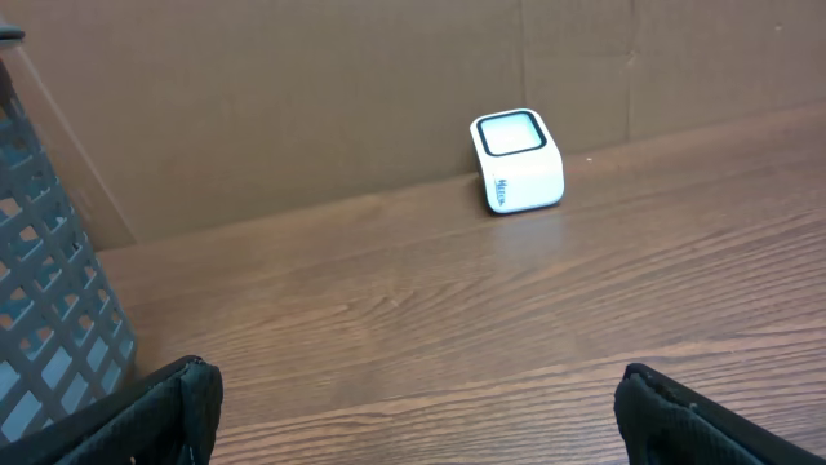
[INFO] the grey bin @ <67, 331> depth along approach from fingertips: 0.143 m.
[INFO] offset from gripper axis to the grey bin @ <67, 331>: 0.226 m left, then 0.104 m down.
